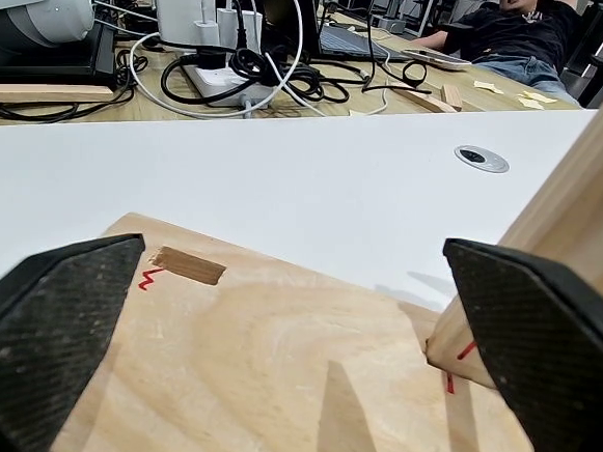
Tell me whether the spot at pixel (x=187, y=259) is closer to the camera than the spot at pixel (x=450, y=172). Yep.
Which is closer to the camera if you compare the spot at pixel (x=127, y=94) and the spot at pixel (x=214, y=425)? Looking at the spot at pixel (x=127, y=94) and the spot at pixel (x=214, y=425), the camera sits closer to the spot at pixel (x=214, y=425).
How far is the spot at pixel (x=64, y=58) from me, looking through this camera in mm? The camera is separated from the spot at pixel (x=64, y=58) by 386 mm.
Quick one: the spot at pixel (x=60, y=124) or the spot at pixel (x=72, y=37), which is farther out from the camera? For the spot at pixel (x=72, y=37) versus the spot at pixel (x=60, y=124), the deeper object is the spot at pixel (x=72, y=37).
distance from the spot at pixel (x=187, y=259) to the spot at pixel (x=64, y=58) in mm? The 3D distance between the spot at pixel (x=187, y=259) and the spot at pixel (x=64, y=58) comes to 392 mm.
